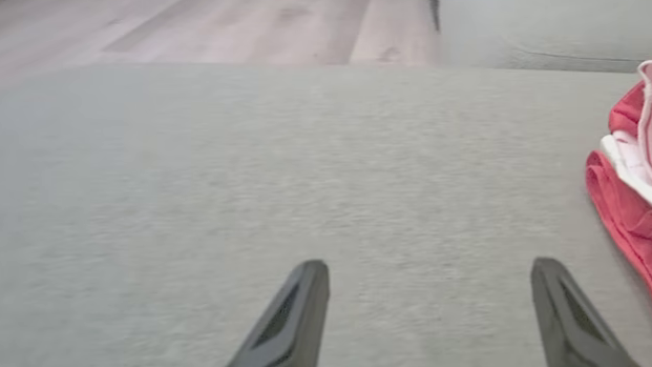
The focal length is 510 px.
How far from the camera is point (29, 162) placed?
0.30 m

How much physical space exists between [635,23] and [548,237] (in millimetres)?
513

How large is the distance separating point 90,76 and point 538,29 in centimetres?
46.5

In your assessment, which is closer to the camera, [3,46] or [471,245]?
[471,245]

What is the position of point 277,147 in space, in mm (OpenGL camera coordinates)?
(-24, 18, -284)

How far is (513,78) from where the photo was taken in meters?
0.37

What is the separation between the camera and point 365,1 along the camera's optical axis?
2.10m

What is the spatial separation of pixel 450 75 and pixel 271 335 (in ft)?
1.07

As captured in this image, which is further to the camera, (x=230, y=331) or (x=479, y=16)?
(x=479, y=16)

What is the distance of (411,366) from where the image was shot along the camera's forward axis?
160 millimetres

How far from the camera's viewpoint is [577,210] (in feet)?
0.70

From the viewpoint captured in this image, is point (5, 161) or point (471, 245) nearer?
point (471, 245)

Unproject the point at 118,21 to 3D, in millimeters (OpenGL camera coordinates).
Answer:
(-669, 526, -1893)

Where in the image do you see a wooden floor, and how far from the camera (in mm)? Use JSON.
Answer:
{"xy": [174, 2], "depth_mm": 2115}

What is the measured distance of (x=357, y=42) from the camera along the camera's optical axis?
5.480ft

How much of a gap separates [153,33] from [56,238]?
1.68m

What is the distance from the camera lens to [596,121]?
0.29 metres

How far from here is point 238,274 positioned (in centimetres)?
20.3
